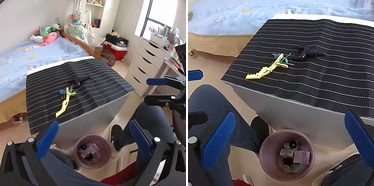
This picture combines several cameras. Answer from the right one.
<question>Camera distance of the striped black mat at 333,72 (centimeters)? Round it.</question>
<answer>28 centimeters</answer>
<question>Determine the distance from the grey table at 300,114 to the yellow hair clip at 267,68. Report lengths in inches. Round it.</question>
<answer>5 inches</answer>
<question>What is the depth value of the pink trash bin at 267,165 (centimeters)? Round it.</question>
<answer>51 centimeters</answer>
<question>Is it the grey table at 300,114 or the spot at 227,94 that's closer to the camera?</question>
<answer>the grey table at 300,114</answer>
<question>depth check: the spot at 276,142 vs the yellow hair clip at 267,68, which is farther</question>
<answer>the spot at 276,142</answer>
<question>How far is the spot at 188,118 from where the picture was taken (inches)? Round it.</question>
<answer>5 inches</answer>
